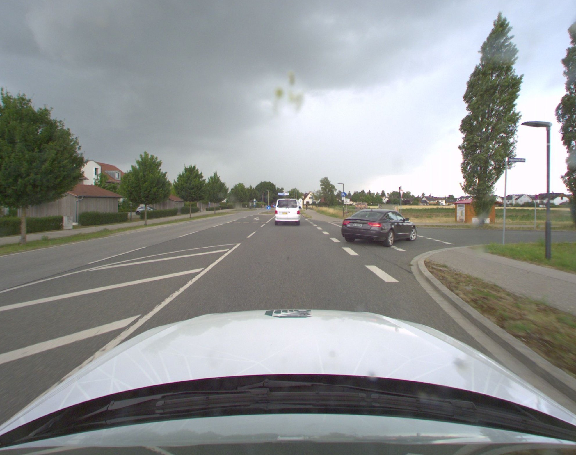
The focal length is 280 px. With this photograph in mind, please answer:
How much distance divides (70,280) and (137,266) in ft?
4.85

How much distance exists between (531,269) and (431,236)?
7.90 meters

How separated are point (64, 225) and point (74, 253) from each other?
18225 mm

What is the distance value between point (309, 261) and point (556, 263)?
672cm

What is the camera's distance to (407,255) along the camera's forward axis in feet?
29.2

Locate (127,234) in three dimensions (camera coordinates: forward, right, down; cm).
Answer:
(1514, -867, 36)

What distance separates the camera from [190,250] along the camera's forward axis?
369 inches

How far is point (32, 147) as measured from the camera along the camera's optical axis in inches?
524

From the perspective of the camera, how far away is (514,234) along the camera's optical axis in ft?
57.2

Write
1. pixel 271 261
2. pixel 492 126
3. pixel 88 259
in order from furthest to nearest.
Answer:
pixel 492 126
pixel 88 259
pixel 271 261

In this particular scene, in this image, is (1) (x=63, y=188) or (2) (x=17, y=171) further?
(1) (x=63, y=188)

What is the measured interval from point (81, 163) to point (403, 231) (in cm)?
1724

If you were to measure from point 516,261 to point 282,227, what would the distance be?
41.0ft

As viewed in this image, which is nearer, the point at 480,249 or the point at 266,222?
the point at 480,249

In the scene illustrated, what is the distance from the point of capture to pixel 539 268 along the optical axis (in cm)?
760

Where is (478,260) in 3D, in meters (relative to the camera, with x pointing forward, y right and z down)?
(8.52, 5.58, 0.93)

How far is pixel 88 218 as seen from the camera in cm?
2629

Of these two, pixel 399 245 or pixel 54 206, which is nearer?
pixel 399 245

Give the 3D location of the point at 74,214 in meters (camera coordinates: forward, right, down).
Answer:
(26.34, -20.21, -1.27)

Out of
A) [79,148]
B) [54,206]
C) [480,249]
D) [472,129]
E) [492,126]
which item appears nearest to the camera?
[480,249]

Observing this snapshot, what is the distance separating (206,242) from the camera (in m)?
11.4

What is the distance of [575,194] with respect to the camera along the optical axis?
21.3 meters

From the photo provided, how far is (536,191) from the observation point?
68.7 ft
